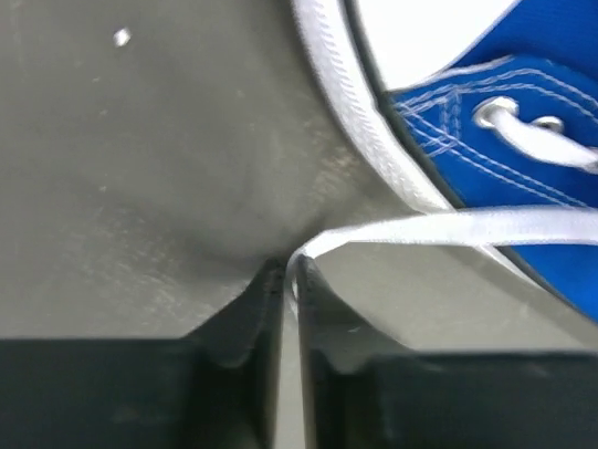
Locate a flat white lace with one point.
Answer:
(480, 228)

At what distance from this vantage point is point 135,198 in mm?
135

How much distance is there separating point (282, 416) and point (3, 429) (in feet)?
0.535

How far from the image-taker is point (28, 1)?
0.360 ft

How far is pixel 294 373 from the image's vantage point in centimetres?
17.1

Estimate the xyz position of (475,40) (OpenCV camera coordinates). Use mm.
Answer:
(39, -41, 95)

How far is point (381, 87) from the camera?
10.2 centimetres

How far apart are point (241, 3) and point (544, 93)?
8.2 centimetres

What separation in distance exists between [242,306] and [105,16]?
0.286 feet

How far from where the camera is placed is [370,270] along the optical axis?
0.159m

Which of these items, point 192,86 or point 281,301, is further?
point 192,86

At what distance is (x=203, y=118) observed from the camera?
12.9 centimetres

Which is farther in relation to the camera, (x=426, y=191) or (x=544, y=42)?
(x=426, y=191)

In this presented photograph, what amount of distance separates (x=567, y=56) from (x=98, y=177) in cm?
13.0

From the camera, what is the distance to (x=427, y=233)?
148 mm

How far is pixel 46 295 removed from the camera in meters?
0.142

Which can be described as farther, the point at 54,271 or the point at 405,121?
the point at 54,271

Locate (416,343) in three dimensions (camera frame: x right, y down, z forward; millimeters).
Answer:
(47, 48, 176)
